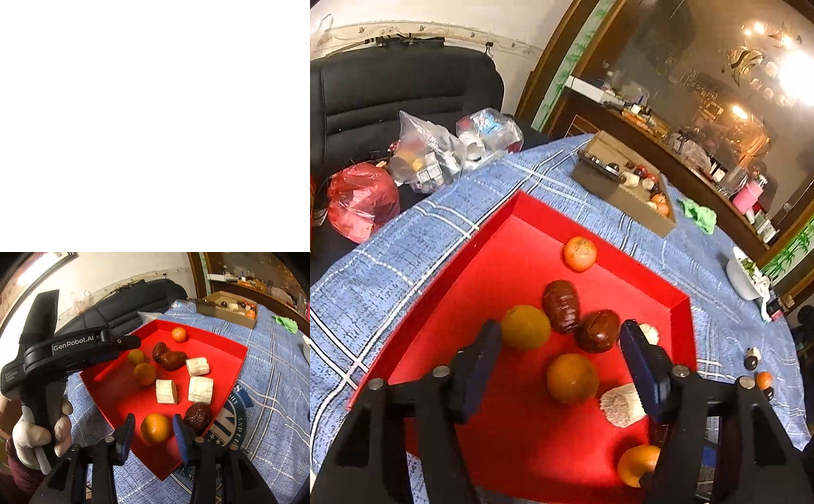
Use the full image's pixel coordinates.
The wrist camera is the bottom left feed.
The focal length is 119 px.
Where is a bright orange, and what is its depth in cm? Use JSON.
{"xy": [155, 428], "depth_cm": 11.2}
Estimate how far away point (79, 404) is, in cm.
19.7
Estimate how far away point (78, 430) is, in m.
0.171
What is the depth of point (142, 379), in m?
0.177
